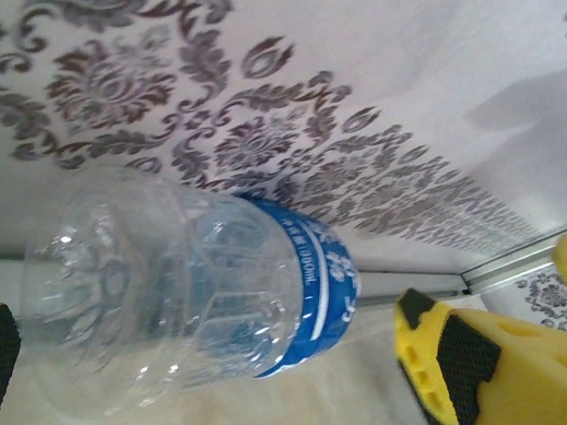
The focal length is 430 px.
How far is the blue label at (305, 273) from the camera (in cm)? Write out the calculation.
Physical span ≈ 5.5 cm
Edge pixels: (302, 216), (310, 356)
Apparent span = √((310 - 302)² + (356 - 216)²) = 140 px
Depth = focal length × physical span / apparent span = 430 × 5.5 / 140 = 16.9 cm
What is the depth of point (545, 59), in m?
0.16
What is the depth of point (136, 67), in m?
0.10
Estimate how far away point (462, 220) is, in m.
0.35
